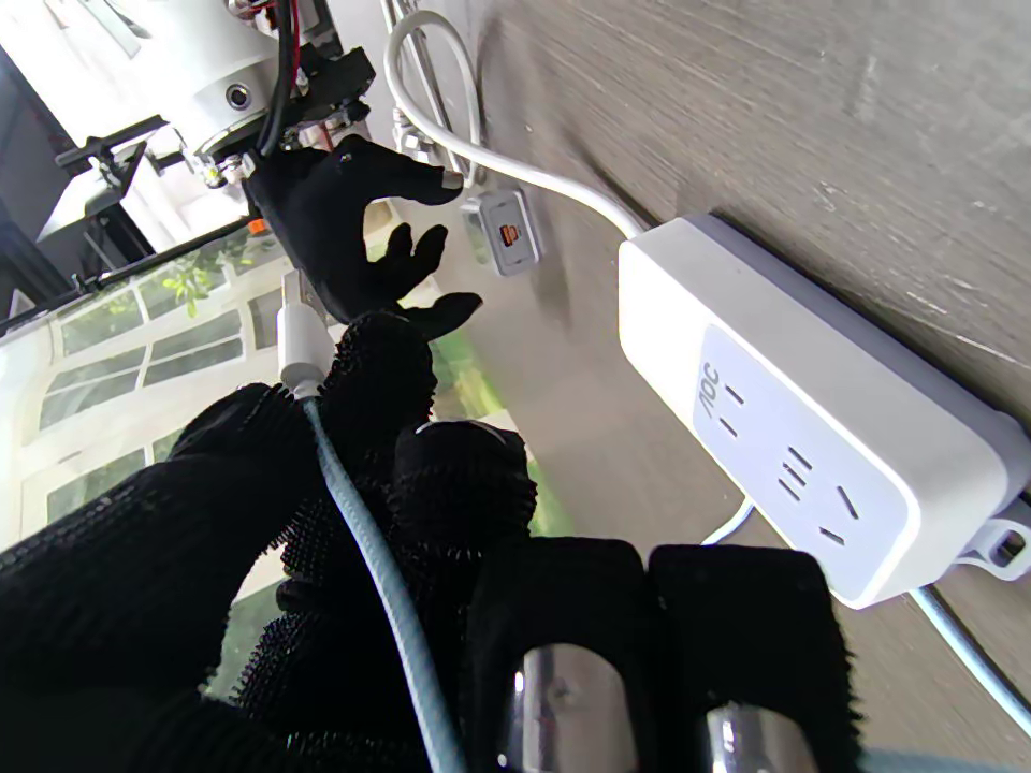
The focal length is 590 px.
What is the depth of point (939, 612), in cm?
14.4
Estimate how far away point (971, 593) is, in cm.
13.3
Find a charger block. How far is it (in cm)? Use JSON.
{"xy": [874, 460], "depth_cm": 11.1}
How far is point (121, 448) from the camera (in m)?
0.754
